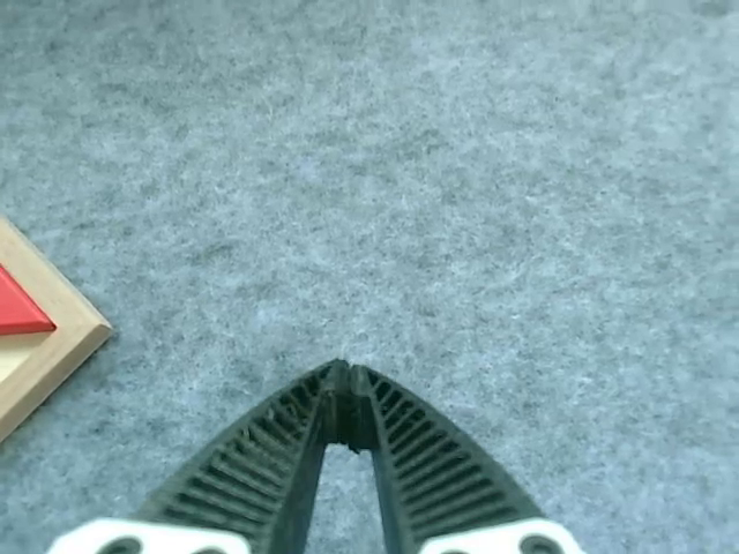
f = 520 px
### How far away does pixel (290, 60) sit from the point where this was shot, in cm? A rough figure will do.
Approx. 20 cm.

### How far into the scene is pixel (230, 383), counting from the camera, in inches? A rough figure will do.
Approx. 6 in.

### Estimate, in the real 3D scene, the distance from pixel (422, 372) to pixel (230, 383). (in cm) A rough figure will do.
Approx. 6 cm.

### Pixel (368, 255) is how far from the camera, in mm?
Approx. 170 mm.

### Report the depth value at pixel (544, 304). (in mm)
Approx. 159 mm.

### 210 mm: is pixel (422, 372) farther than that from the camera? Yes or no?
No.

